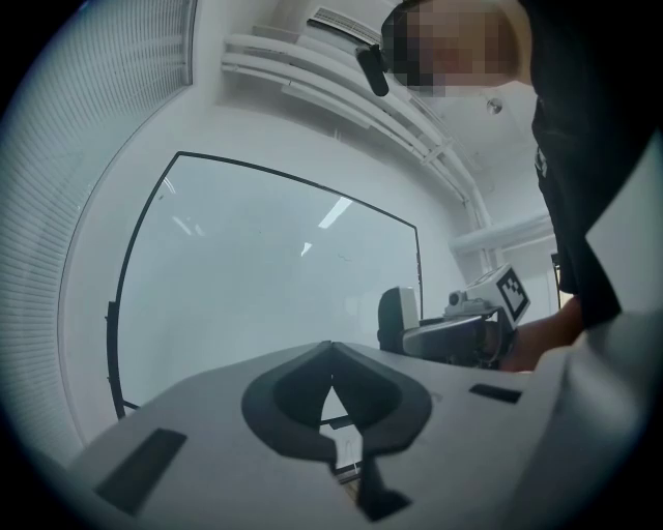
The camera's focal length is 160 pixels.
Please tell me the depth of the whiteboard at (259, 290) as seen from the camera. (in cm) 43.7 centimetres.
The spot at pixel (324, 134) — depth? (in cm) 114.6 centimetres.
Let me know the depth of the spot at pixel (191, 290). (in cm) 35.0 centimetres.
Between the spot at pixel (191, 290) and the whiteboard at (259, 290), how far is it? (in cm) 20.1 centimetres.
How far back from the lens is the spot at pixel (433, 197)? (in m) 1.769 metres.
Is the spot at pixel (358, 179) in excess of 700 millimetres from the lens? Yep.
